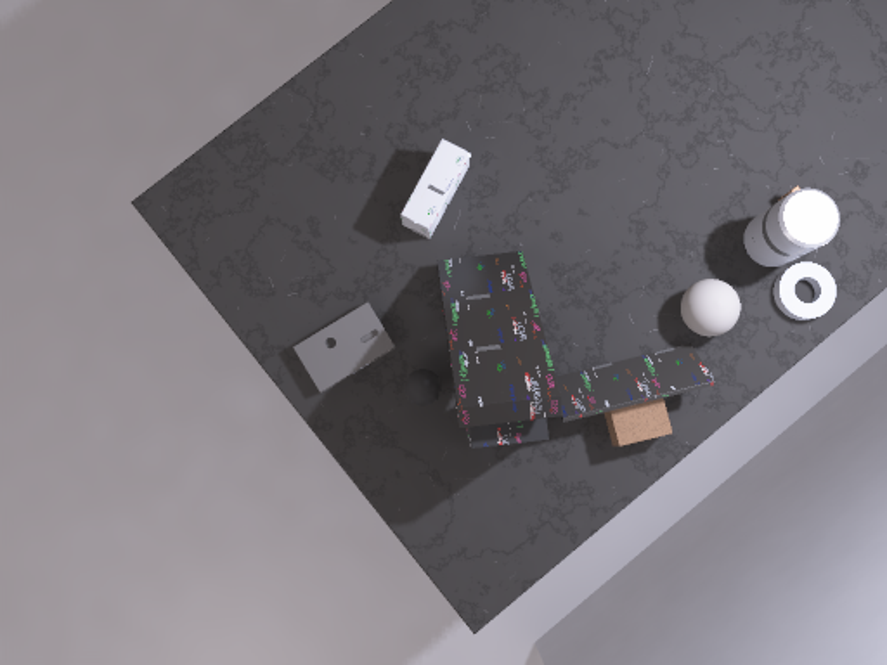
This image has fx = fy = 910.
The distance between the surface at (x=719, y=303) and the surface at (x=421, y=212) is 35.2 cm.
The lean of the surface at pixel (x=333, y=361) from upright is 90°.
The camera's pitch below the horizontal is 84°.
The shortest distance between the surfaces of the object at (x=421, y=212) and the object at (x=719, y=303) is 29.6 cm.
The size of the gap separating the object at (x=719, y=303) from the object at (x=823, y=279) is 5.7 cm.
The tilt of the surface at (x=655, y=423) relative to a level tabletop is 0°.
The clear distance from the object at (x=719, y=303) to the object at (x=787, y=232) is 5.4 cm.
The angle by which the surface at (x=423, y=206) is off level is 0°.
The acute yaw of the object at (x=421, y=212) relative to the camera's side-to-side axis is 62°.
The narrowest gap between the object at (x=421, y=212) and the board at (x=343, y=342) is 10.3 cm.
